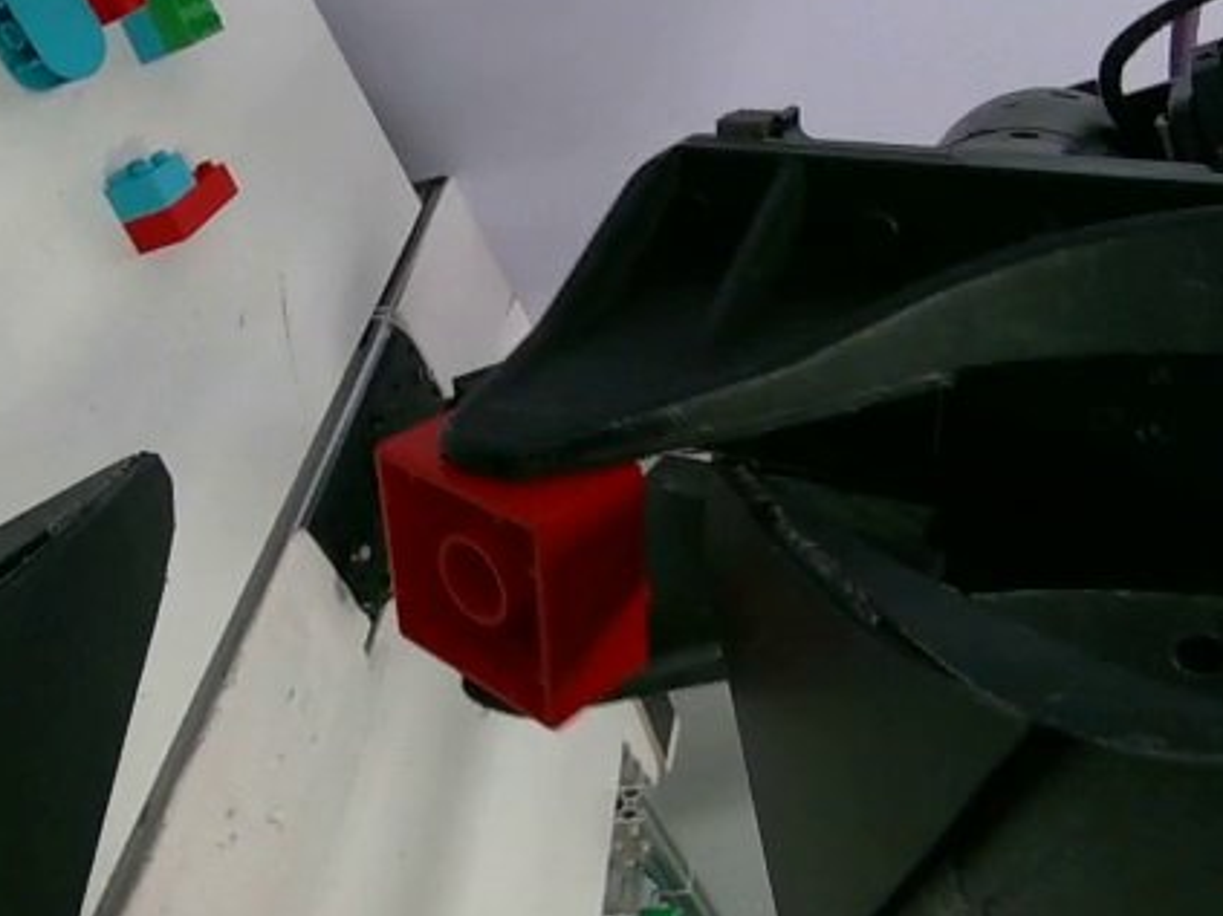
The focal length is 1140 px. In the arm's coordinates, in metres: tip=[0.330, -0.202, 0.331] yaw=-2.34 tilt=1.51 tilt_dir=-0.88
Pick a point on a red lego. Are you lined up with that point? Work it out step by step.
Red lego: at (518, 576)
Spot straight below the gripper: (434, 479)
Gap right in the picture ≈ 0.005 m
Gap up in the picture ≈ -0.013 m
Picture right, in the arm's axes = (cos(yaw), sin(yaw)) = (cos(-2.34), sin(-2.34)) = (-0.696, -0.718)
Picture up, in the arm's axes = (-sin(yaw), cos(yaw)) = (0.718, -0.696)
Move = gap right × picture right + gap up × picture up = 0.005 × (-0.696, -0.718) + (-0.013) × (0.718, -0.696) = (-0.013, 0.005) m
Target = tip + move = (0.330, -0.202) + (-0.013, 0.005) = (0.317, -0.197) m
Length of the move = √((-0.013)² + 0.005²) = 0.014 m
Lined up (within 0.02 m)? 0.014 < 0.02, so yes
